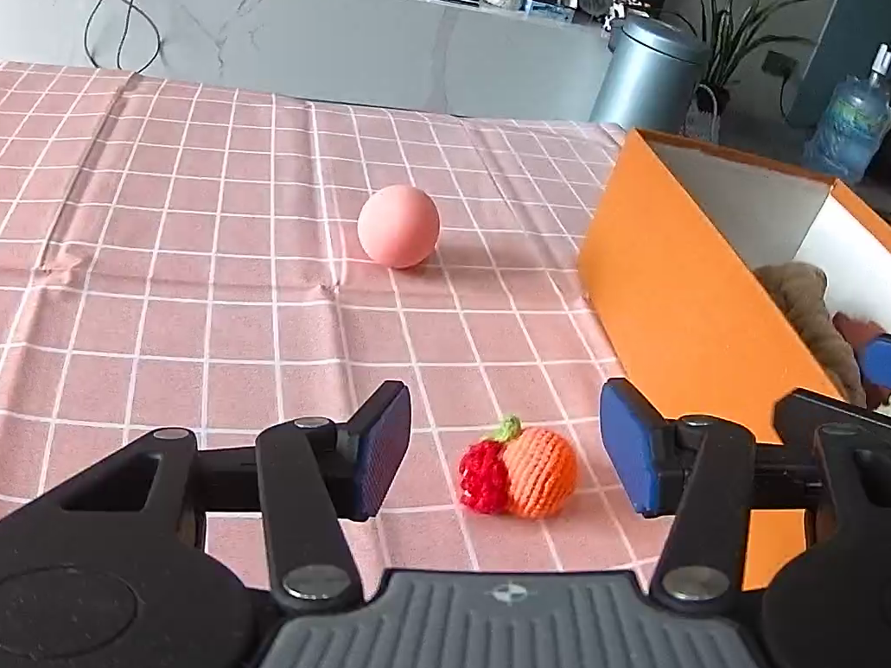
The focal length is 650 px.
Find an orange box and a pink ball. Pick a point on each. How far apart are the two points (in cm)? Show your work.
Orange box: at (679, 321), depth ≈ 33.1 cm
Pink ball: at (398, 226), depth ≈ 37.6 cm
Difference in the image plane ≈ 16.3 cm
Depth difference = 37.6 - 33.1 = 4.5 cm
Distance = sqrt(difference in the image plane^2 + depth difference^2) = sqrt(16.3^2 + 4.5^2) = 16.9 cm
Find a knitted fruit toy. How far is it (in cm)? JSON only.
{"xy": [519, 473], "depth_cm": 25.8}
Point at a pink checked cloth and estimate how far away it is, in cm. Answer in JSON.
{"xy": [74, 225], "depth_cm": 33.8}
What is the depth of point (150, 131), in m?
0.45
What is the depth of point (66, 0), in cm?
115.4
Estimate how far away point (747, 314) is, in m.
0.28
